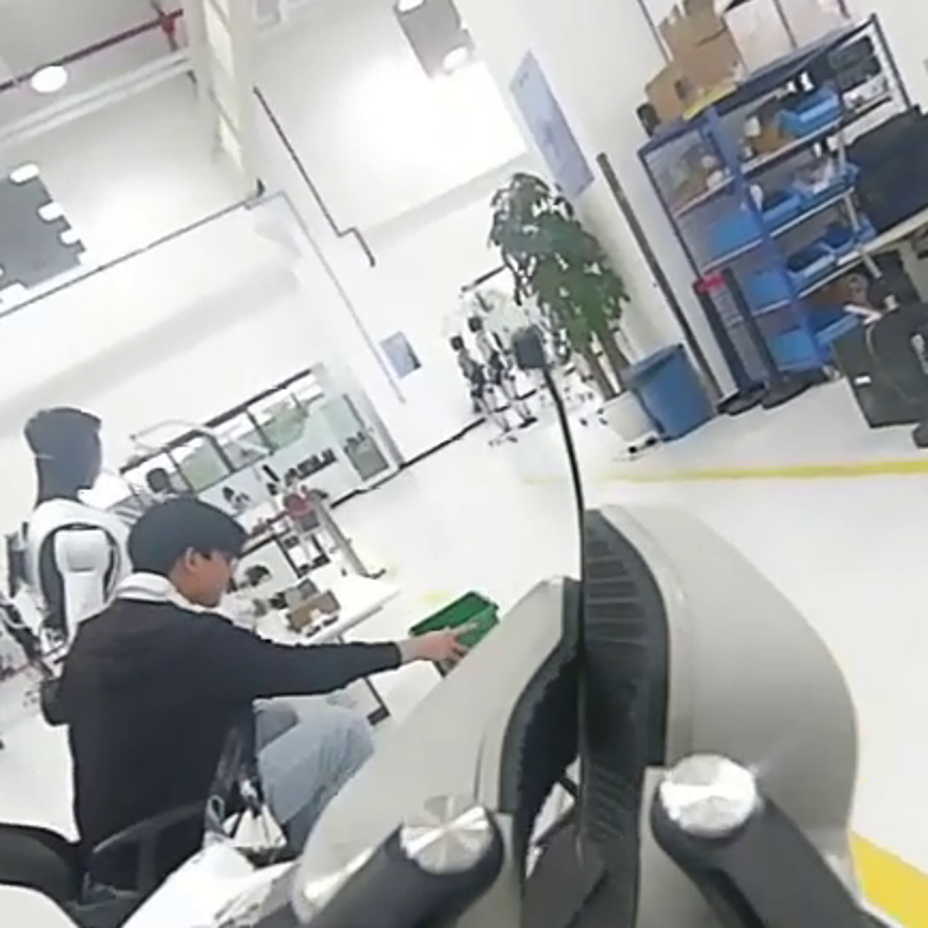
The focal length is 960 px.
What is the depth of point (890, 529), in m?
2.989
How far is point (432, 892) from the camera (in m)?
0.080
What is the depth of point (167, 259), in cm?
688.3
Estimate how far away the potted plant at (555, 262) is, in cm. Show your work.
Actual size ~ 133.6 cm
Opposite edges: (509, 183), (625, 380)
Size in pixels = sqrt((625 - 509)**2 + (380 - 183)**2) = 229 px
Depth = focal length * actual size / size in pixels = 960 * 133.6 / 229 = 560.1 cm
